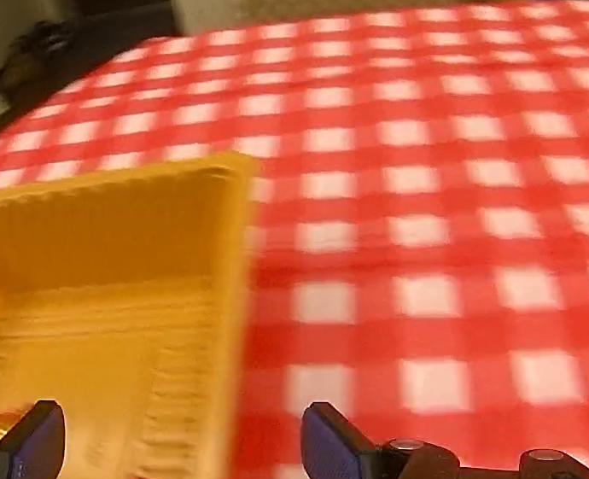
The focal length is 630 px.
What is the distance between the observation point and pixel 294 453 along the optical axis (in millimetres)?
274

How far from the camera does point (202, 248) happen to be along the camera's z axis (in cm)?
36.0

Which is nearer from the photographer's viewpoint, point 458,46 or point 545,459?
point 545,459

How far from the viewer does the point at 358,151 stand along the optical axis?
1.464 ft

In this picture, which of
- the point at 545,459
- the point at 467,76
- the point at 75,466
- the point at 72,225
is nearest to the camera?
the point at 545,459

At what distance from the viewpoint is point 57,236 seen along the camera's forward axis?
361mm

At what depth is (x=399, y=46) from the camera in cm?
57.0

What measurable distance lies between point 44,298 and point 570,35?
508mm

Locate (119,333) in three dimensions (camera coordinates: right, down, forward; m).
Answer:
(-0.098, 0.053, 0.346)

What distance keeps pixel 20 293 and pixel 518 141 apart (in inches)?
13.88

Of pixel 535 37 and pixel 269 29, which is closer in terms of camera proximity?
pixel 535 37

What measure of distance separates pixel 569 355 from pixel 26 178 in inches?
16.99

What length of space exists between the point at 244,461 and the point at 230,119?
1.005 ft

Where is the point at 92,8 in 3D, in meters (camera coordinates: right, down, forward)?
(-1.054, -1.268, 3.175)

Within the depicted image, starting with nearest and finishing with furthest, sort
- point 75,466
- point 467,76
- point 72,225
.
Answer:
point 75,466
point 72,225
point 467,76

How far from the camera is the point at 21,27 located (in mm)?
2832

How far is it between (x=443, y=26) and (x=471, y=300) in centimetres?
36.2

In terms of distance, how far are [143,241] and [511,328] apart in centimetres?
20.8

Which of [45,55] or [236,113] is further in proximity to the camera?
[45,55]

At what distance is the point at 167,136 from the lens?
50.7 centimetres

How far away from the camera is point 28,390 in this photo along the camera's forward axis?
1.052 ft

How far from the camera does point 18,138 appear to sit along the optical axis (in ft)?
1.834

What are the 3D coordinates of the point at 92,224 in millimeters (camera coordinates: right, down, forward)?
(-116, -9, 357)
